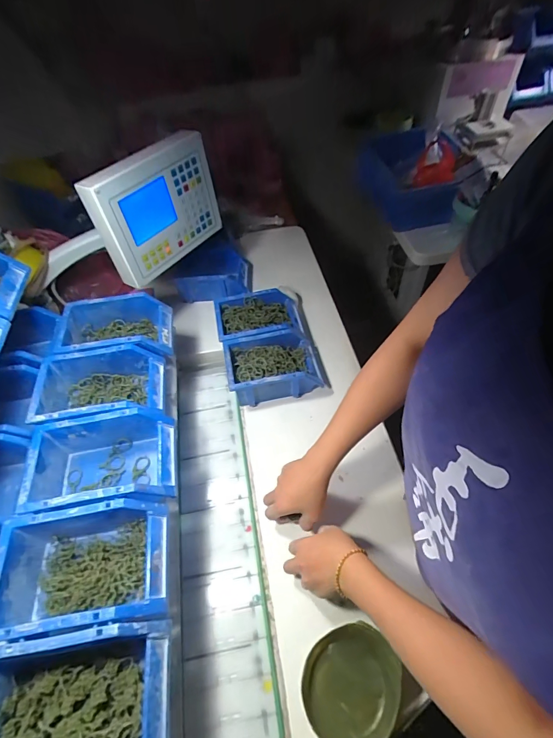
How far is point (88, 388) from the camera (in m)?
0.549
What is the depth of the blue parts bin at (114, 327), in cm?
66.2
